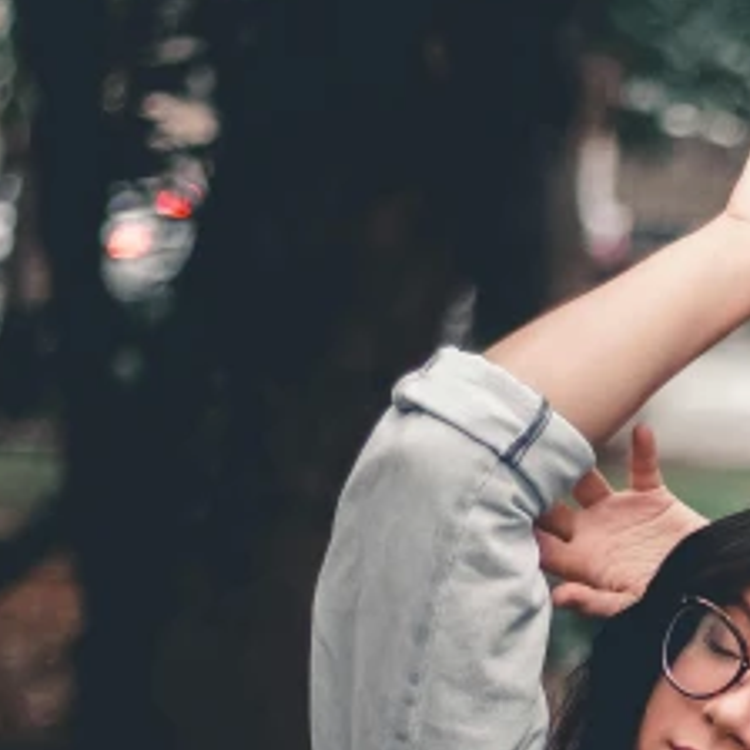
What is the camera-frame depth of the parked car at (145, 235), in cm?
779.3
